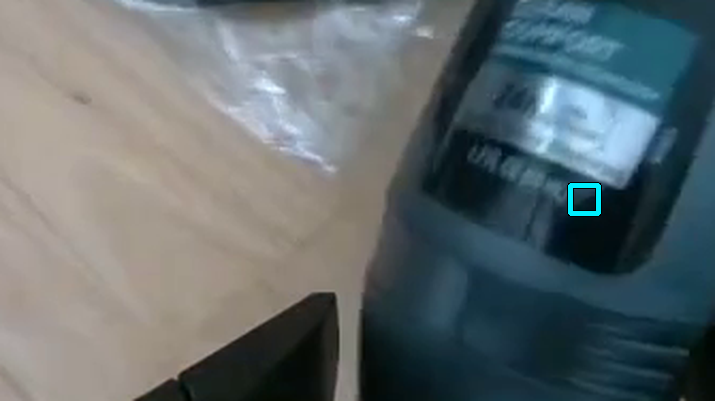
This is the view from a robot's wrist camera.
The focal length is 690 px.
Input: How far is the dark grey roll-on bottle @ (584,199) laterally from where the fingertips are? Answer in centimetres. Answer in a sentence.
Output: In the left-right direction, the dark grey roll-on bottle @ (584,199) is displaced from the claw by 0.5 cm right.
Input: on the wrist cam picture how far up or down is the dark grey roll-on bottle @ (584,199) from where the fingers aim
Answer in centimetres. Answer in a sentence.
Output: In the eye-in-hand camera, the up/down gap between the gripper's aim and the dark grey roll-on bottle @ (584,199) is 3.1 cm up.
